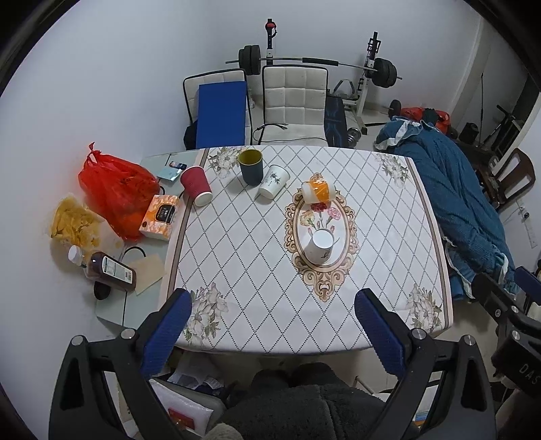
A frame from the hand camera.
### Would it be incorrect to say the dark green cup sits farther from the lens than the bottle at (104, 269)?
no

### A point further along the ray from the dark green cup past the bottle at (104, 269) lies on which side of the bottle at (104, 269), left or right?
left

### Which would be the incorrect pick if the instruction was 'take the one on the left in this view', the dark green cup or the bottle at (104, 269)?
the dark green cup

### If the bottle at (104, 269) and the dark green cup swapped places, would the bottle at (104, 269) end up closer to the camera than it is now?
no

### If a hook dragged the orange box at (156, 225) horizontally until it reached the nearer side edge of the picture, would it move right or left?
left

### Suppose you stand behind the camera facing the same way. Which shoulder, right or left, is the red bag at (119, 188) farther from?
right

